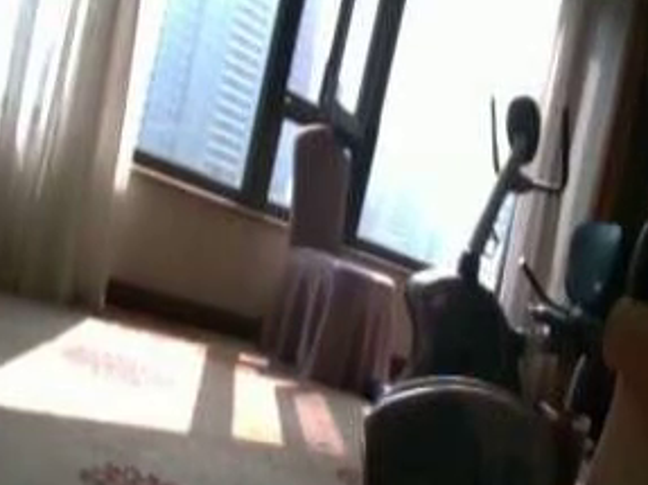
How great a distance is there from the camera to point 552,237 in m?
4.855

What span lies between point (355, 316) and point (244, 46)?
3.755 ft

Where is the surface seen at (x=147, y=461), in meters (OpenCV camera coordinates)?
(-0.410, 0.390, 1.754)

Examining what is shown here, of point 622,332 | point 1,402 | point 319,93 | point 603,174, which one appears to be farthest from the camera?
point 603,174

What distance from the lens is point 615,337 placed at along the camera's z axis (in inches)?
101.59

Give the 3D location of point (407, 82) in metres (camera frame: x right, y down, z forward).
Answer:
(0.495, -0.687, 4.299)

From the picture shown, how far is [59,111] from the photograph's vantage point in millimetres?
3041

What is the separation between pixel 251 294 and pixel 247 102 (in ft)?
2.338

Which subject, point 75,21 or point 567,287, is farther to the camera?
point 567,287

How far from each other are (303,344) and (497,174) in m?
1.132

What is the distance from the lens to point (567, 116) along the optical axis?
4.728 meters

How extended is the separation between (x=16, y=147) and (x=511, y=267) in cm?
299.6

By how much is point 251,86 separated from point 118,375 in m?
1.711

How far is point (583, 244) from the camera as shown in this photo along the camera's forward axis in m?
4.203

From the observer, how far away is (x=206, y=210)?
3558 mm

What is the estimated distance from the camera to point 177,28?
354.5 cm

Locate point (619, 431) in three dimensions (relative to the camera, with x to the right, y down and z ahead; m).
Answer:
(1.105, 0.528, 2.590)

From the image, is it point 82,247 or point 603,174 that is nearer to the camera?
point 82,247

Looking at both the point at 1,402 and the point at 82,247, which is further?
the point at 82,247

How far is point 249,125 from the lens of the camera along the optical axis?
3791mm

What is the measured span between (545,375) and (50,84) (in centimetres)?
290.3

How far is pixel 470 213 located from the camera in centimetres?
463.2

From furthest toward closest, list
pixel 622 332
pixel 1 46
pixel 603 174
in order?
pixel 603 174
pixel 1 46
pixel 622 332
